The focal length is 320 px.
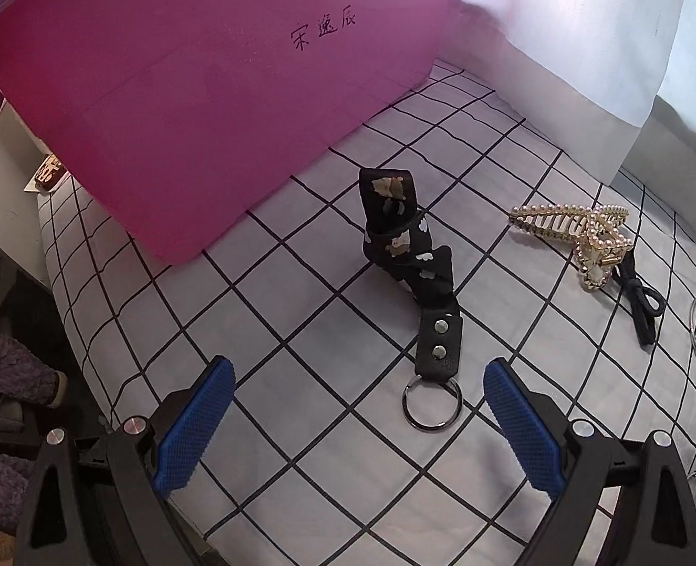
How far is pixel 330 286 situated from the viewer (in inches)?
6.97

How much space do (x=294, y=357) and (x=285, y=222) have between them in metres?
0.085

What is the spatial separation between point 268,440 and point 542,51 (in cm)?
33.2

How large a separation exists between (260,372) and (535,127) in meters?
0.306

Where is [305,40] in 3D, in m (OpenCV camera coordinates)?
(-0.023, -0.122, 0.128)

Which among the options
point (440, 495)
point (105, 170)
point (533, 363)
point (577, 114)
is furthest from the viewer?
point (577, 114)

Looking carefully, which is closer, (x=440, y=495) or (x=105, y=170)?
(x=105, y=170)

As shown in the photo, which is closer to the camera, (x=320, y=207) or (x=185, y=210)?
(x=185, y=210)

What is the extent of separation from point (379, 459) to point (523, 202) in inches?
7.46

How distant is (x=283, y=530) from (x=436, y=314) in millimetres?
135

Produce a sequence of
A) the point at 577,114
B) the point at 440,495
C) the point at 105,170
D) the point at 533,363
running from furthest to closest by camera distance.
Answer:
the point at 577,114 → the point at 533,363 → the point at 440,495 → the point at 105,170

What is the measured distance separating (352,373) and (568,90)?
0.264 metres

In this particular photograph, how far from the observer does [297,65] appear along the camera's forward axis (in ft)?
0.454

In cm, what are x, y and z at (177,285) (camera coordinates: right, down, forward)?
(-10.7, 0.3, 18.2)

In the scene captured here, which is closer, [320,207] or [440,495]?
[440,495]

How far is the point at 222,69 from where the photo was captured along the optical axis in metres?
0.109

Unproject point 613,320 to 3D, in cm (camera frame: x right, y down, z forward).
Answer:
(17.1, 2.7, 15.5)

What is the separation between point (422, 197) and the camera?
7.99 inches

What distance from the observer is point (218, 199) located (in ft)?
0.558

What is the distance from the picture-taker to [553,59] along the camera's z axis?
0.559ft

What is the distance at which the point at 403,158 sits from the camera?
21.9cm

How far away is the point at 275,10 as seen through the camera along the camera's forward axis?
0.101 m

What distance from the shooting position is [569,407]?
136mm
